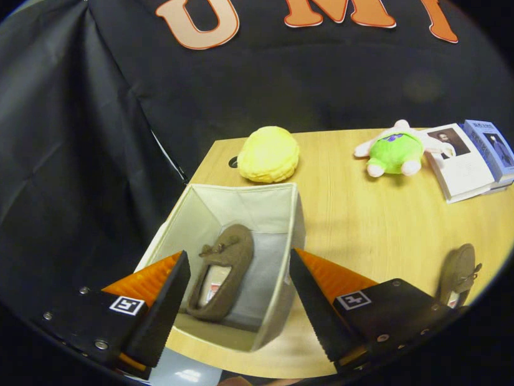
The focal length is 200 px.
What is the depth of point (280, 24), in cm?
44.9
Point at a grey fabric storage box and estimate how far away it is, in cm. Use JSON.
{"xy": [214, 207], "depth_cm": 37.1}
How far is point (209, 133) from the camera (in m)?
0.890
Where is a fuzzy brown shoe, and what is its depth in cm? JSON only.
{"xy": [230, 246], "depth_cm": 34.4}
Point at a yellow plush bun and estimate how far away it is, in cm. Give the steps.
Location: (269, 153)
Opposite edges: (238, 154), (298, 154)
Size in the image = 298 − 238 = 60 px
Actual size ≈ 14.6 cm
Depth = focal length × actual size ÷ size in the image = 200 × 14.6 ÷ 60 = 48.7 cm
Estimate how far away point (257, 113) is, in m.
0.732
